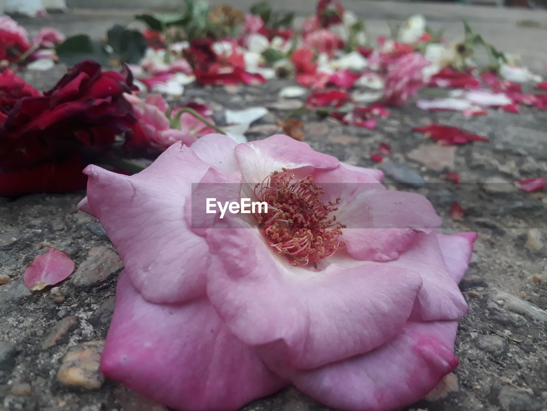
[INFO] the small pebble located at (82, 367) width (real): 0.4 inches.
[INFO] est. length of the white petal located at (443, 104): 1.2 inches.
[INFO] the small pebble located at (82, 367) distance from viewpoint: 4.6 inches.
[INFO] the white petal located at (443, 104) vs the pale pink petal located at (304, 301) farther: The white petal.
